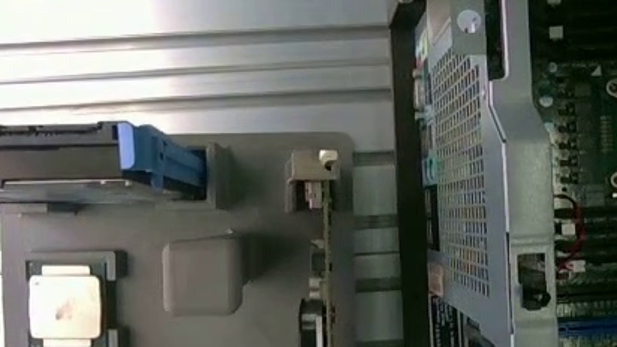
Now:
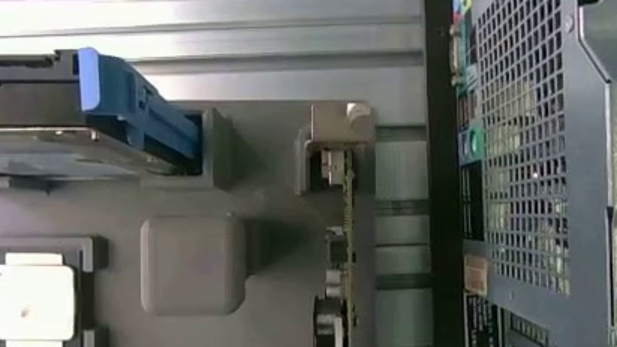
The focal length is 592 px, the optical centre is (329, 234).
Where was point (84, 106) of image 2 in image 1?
[123, 166]
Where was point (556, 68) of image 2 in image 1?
[477, 123]
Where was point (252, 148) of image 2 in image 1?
[248, 174]
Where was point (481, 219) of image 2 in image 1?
[438, 233]
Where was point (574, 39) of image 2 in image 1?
[486, 105]
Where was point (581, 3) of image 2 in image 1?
[491, 79]
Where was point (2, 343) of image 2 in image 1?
[40, 341]
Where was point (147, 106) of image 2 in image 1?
[165, 155]
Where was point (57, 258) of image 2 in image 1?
[85, 269]
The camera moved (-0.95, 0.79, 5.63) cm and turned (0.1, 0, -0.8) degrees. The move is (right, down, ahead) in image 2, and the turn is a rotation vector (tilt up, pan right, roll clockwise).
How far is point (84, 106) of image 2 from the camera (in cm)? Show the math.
Match in image 1: (123, 166)
Lens distortion: small
With the camera's turn undone = (123, 166) rotated by (-0.1, 0, 0.8) degrees = (124, 164)
Disparity in y = 164 - 106 = 58 px
Pixels from centre = 164 - 234 = -70 px
Depth = (focal length · move down - pixels from centre · move ahead) / disparity = (592 · 0.79 - (-70) · 5.63) / 58 = (467.68 - (-394.1)) / 58 = 861.78 / 58 = 14.9 cm
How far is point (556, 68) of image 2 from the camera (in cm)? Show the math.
Match in image 1: (477, 123)
Lens distortion: small
With the camera's turn undone = (477, 123) rotated by (-0.1, 0, 0.8) degrees = (478, 126)
Disparity in x = 478 - 556 = -78 px
Pixels from centre = 478 - 329 = 149 px
Depth = (focal length · move right - pixels from centre · move ahead) / disparity = (592 · (-0.95) - 149 · 5.63) / (-78) = (-562.4 - 838.87) / (-78) = -1401.27 / (-78) = 18.0 cm
